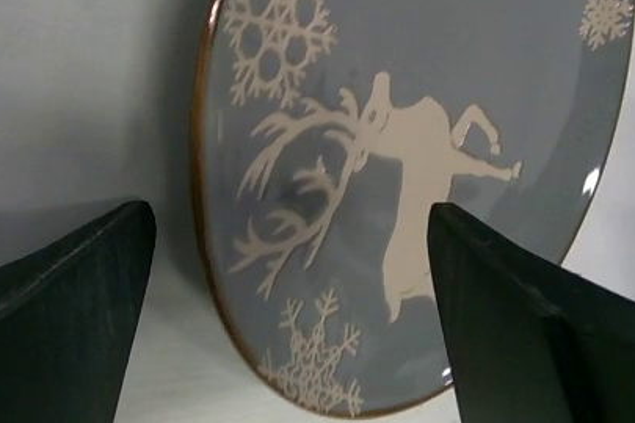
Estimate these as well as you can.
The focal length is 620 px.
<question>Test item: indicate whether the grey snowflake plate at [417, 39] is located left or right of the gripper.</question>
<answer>right</answer>
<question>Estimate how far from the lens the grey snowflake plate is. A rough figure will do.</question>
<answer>approx. 0.19 metres</answer>
